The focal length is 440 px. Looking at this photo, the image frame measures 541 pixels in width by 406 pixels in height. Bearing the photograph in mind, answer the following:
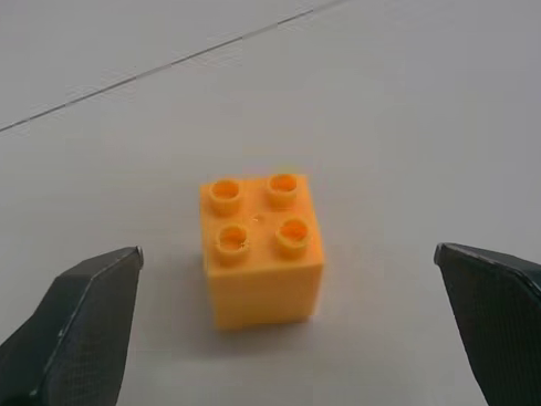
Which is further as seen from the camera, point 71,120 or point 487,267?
point 71,120

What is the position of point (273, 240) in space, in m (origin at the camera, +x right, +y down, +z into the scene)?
(0.001, 0.009, 0.106)

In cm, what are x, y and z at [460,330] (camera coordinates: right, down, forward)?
(4.0, 2.7, 9.3)

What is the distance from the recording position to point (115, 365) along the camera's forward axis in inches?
3.06

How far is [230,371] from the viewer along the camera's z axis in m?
0.113

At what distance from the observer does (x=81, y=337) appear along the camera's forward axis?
0.062 metres

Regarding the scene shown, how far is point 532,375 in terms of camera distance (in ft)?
0.226

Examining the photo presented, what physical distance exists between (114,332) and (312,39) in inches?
6.92

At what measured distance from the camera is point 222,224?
0.107 metres

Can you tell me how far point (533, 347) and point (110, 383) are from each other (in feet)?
0.231

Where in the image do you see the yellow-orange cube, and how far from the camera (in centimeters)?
(259, 250), 10.4 centimeters

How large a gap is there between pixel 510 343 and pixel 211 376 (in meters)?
0.070

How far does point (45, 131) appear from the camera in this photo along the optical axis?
0.585ft

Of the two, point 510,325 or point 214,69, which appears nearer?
point 510,325

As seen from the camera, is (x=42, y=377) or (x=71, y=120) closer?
(x=42, y=377)

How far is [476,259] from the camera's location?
84 mm

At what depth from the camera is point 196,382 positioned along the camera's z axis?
110 mm

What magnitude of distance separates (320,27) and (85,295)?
191 millimetres
